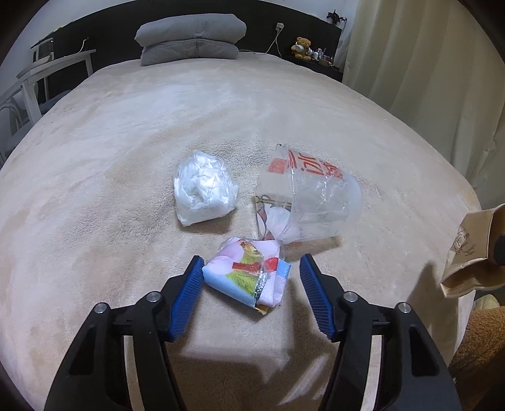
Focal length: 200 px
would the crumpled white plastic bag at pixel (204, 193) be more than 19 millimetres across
Yep
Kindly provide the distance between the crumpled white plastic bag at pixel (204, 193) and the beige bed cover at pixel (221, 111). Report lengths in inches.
Around 8.5 inches, point to point.
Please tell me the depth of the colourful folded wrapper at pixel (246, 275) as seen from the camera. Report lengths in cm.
About 10.8 centimetres.
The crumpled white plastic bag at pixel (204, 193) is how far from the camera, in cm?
About 13.2 centimetres.
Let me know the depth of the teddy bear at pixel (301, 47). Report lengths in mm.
I'd estimate 1311 millimetres.
